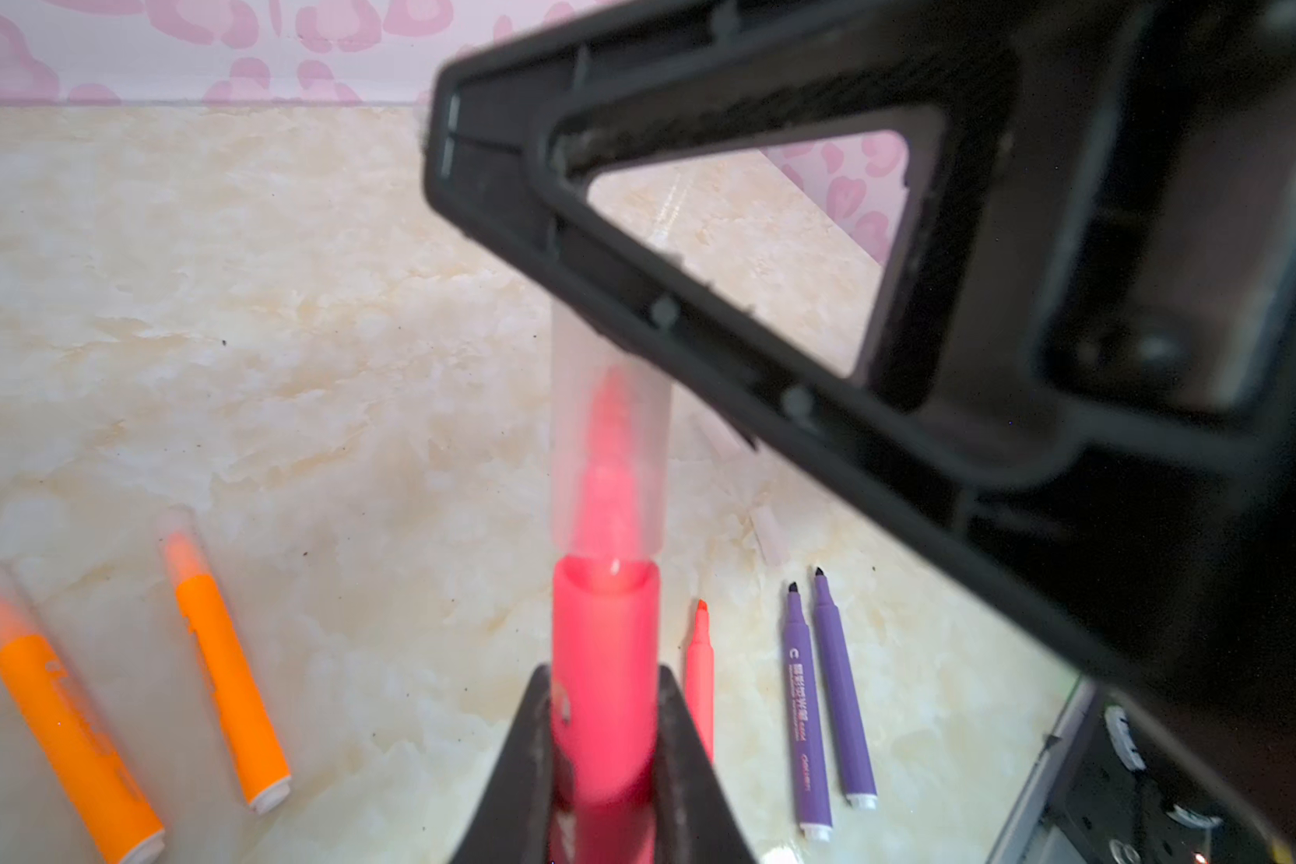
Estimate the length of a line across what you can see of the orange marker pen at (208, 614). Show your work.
Physical size ≈ 13.9 cm
Opposite edges: (172, 509), (274, 806)
Apparent size = √((274 − 172)² + (806 − 509)²) = 314 px
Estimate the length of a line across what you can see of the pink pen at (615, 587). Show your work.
Physical size ≈ 1.4 cm
Opposite edges: (553, 586), (658, 588)
Apparent size = √((658 − 553)² + (588 − 586)²) = 105 px
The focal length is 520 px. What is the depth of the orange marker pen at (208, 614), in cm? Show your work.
Distance = focal length × physical size / apparent size = 520 × 13.9 / 314 = 23.0 cm
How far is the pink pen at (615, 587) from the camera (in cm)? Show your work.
Distance = focal length × physical size / apparent size = 520 × 1.4 / 105 = 6.9 cm
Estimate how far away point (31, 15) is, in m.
0.382
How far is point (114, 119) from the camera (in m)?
0.404
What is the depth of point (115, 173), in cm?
37.5
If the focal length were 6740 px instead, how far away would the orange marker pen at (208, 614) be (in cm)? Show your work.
Distance = focal length × physical size / apparent size = 6740 × 13.9 / 314 = 298.4 cm
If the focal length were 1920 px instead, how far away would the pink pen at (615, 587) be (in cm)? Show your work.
Distance = focal length × physical size / apparent size = 1920 × 1.4 / 105 = 25.6 cm
